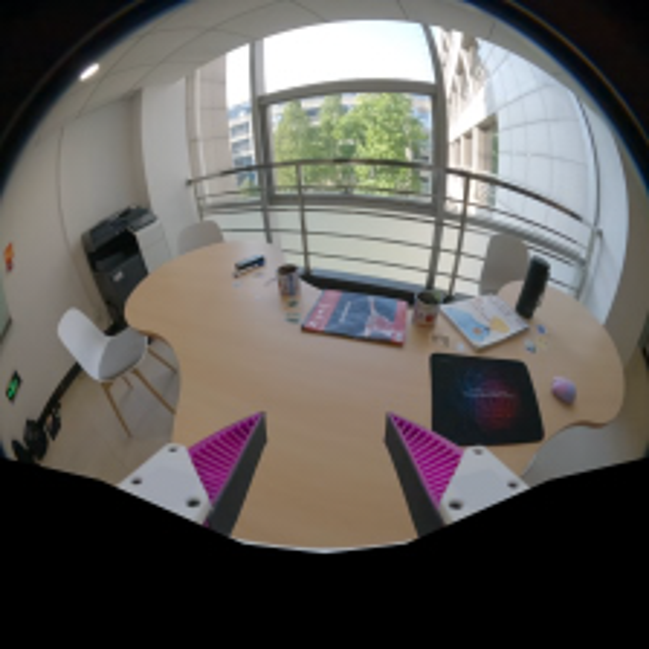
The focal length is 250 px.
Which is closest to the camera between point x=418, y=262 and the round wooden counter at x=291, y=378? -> The round wooden counter at x=291, y=378 is nearer.
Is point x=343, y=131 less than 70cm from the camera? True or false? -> false
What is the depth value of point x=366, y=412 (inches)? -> About 18.9in from the camera.
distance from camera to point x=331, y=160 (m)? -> That's 1.650m.
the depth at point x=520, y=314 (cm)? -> The camera is 69.0cm from point x=520, y=314.
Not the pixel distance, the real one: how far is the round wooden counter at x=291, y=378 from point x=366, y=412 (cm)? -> Approximately 18.7cm.
